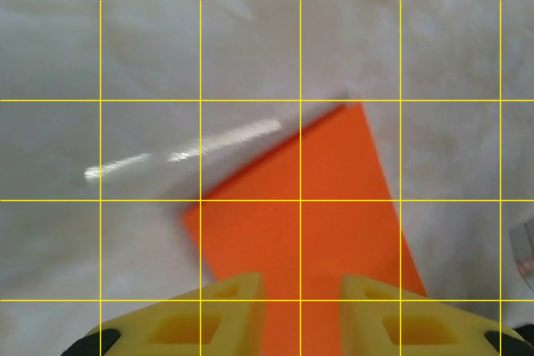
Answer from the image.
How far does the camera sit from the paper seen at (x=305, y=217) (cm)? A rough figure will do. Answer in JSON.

{"value_cm": 17}

